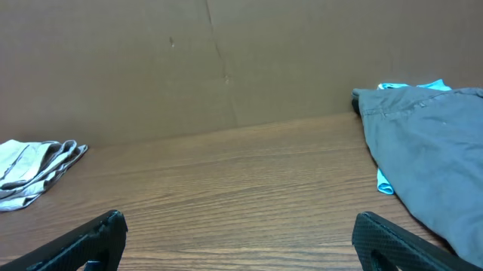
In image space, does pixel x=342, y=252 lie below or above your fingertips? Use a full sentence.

In the picture, pixel x=342, y=252 is below the fingertips.

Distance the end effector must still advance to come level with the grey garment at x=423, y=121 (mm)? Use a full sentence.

The axial distance from the jaws to the grey garment at x=423, y=121 is 301 millimetres.

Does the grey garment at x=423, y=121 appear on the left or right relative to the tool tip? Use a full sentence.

To reach the grey garment at x=423, y=121, the hand has to go right.

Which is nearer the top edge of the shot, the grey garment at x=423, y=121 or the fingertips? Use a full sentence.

The grey garment at x=423, y=121 is nearer the top of the shot than the fingertips.

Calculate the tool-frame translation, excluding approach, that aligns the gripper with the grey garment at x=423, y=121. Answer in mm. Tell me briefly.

It's 300 millimetres to the right and 74 millimetres down.

